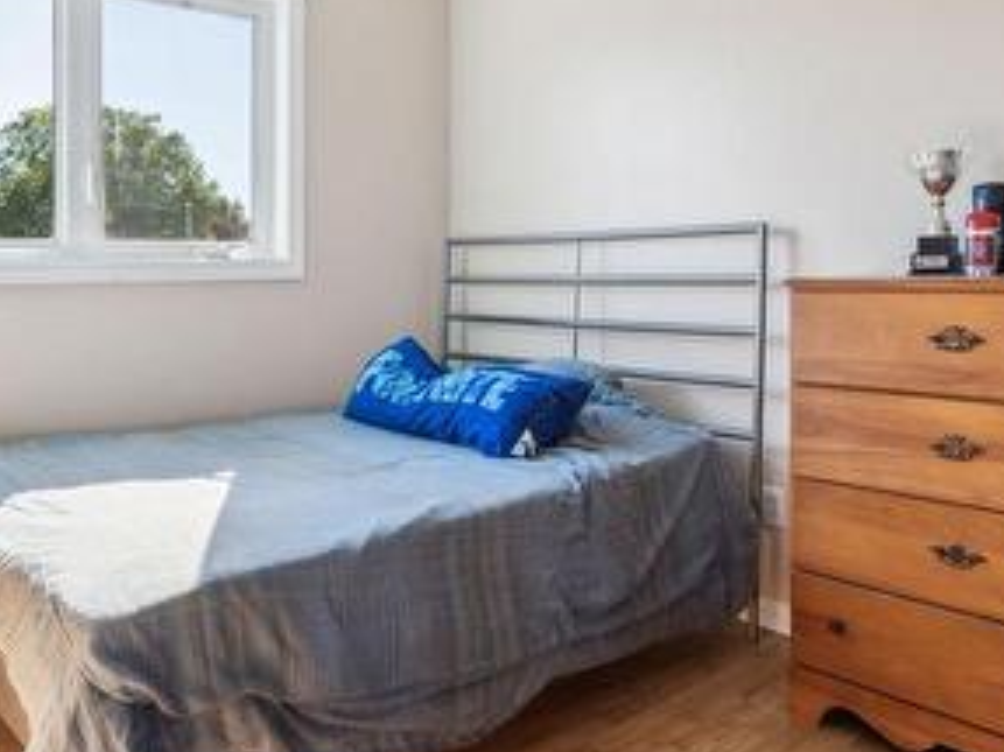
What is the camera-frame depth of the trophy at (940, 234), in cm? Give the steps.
Edges: (935, 148), (935, 274)
Actual span parallel to the image plane: about 29.0 cm
Apparent span = 274 - 148 = 126 px
Focal length: about 940 px
Depth = focal length * actual span / apparent span = 940 * 29.0 / 126 = 216.3 cm
